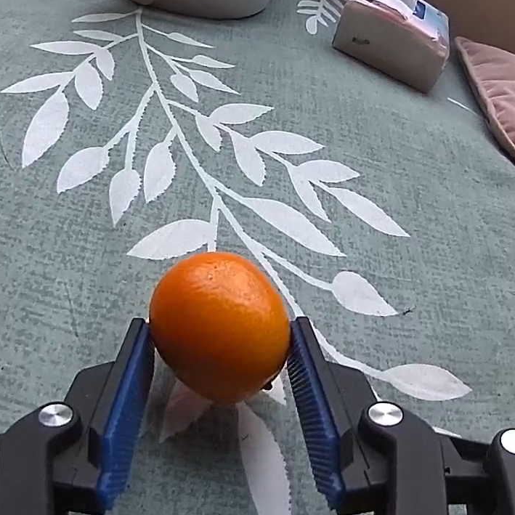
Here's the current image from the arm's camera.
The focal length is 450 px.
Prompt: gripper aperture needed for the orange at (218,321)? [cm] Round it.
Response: 3 cm

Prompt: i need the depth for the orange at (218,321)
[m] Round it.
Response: I'd say 0.10 m.

